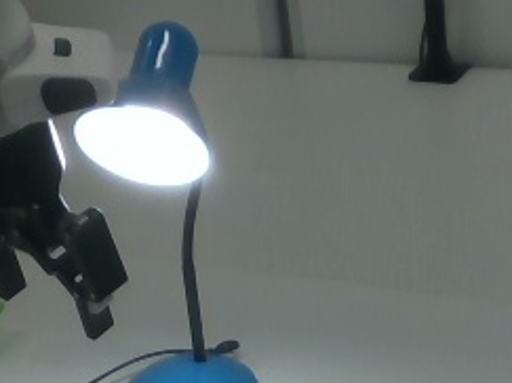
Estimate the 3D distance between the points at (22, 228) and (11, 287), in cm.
10.4
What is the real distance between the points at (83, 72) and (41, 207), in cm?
10.1
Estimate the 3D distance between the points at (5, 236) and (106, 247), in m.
0.08
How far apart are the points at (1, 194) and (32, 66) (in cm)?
8.9
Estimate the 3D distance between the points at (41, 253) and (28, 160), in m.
0.07
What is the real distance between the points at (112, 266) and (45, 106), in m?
0.12
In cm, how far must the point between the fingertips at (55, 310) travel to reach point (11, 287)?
4.4
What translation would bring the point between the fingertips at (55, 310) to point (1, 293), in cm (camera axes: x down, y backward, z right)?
-1.3, -1.3, -4.2
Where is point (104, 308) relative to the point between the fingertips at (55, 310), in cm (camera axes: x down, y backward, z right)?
-0.1, 4.5, 4.1
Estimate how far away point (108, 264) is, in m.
0.84
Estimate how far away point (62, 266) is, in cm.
84.9
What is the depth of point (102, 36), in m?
0.81
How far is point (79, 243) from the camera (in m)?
0.81
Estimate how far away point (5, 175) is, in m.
0.80
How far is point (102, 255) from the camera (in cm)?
83.3
